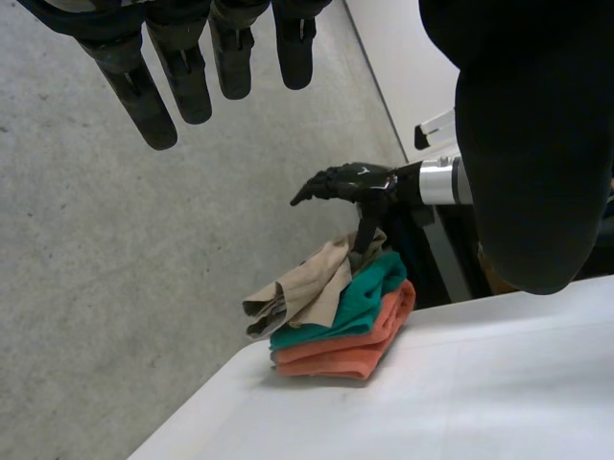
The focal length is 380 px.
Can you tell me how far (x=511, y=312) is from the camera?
1.850ft

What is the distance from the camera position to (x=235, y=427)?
0.583 m

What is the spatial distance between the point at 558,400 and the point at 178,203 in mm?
805

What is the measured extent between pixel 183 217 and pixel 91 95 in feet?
1.049

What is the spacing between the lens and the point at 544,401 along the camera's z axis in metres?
0.385

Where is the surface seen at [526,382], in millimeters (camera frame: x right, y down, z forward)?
(246, 169, 420)

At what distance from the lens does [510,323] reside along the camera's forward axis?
53.9cm

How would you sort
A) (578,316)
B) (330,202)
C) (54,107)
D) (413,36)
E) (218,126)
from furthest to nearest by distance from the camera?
(413,36) → (330,202) → (218,126) → (54,107) → (578,316)

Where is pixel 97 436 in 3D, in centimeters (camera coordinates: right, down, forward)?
(-35.0, 33.8, 61.9)

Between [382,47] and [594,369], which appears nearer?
[594,369]

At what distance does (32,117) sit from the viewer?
0.677 meters

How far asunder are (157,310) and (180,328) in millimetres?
67

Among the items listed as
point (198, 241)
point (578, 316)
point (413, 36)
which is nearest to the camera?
point (578, 316)

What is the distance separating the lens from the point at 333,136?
5.775 ft

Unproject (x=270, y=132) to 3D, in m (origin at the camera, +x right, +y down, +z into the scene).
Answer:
(-0.133, -0.353, 1.319)

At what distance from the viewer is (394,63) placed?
2494 mm

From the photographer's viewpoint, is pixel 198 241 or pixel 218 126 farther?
pixel 218 126

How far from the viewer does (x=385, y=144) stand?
2.405 metres

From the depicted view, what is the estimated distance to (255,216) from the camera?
1125 millimetres

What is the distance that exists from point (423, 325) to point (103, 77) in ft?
2.766

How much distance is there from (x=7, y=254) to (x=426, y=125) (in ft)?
5.749

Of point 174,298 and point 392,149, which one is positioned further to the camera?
point 392,149

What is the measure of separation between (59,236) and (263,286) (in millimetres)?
533
